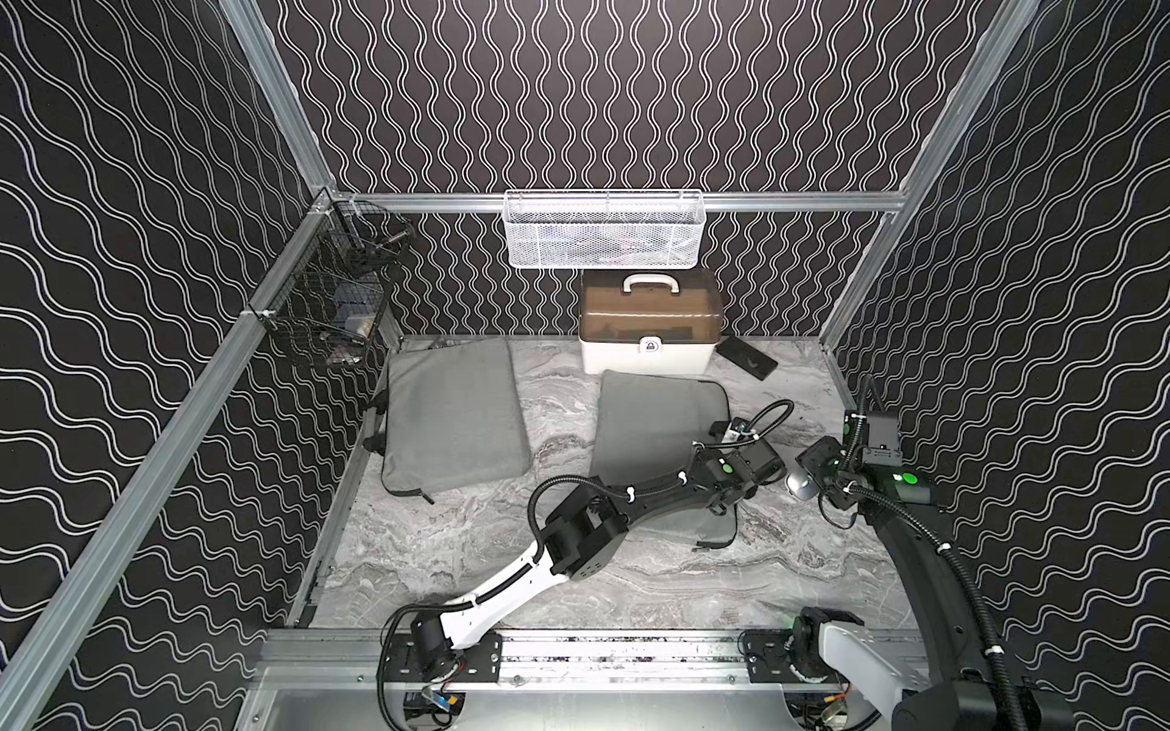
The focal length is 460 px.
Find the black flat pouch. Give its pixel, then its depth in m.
(749, 360), 1.155 m
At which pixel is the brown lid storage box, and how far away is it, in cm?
(649, 321), 112.9 cm
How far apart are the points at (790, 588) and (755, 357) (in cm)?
55.6
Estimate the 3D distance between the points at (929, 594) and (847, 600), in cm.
42.5
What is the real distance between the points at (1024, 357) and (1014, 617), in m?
0.40
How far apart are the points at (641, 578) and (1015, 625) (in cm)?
57.5
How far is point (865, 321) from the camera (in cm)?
112.4
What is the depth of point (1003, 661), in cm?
40.2
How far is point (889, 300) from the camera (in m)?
1.02
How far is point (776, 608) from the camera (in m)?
0.81
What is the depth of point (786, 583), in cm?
83.8
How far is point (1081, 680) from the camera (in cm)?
60.6
